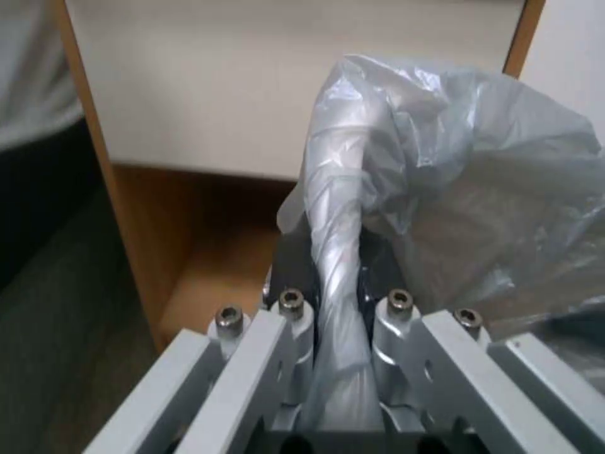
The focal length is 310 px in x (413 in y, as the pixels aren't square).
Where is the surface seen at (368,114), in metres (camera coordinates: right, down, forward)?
(0.026, -0.033, 0.122)

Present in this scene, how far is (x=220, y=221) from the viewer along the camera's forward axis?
59.3cm

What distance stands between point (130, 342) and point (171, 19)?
41.3cm

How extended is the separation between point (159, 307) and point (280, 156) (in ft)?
0.94

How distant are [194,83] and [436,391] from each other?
25.4cm

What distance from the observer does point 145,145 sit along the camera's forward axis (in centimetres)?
29.6

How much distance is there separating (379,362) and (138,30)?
0.27 m

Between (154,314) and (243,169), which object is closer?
(243,169)

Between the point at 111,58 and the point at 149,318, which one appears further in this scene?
the point at 149,318

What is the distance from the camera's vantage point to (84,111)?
289mm

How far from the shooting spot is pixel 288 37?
235mm

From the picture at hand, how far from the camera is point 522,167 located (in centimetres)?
13.5

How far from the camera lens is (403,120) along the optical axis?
125 mm

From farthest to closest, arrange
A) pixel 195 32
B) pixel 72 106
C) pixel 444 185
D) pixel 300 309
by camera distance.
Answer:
1. pixel 72 106
2. pixel 195 32
3. pixel 444 185
4. pixel 300 309

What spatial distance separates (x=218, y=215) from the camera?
1.971ft

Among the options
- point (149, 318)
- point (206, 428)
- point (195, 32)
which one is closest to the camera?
point (206, 428)

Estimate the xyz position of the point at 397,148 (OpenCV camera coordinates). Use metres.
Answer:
(0.039, -0.024, 0.127)

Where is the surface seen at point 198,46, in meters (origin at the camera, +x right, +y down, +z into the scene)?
(-0.085, -0.108, 0.247)

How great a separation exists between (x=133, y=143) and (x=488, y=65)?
0.32 m

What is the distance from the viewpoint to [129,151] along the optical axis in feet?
0.99

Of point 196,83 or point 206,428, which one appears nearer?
point 206,428

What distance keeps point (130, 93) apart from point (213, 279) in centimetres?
27.5

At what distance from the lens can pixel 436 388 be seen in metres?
0.08
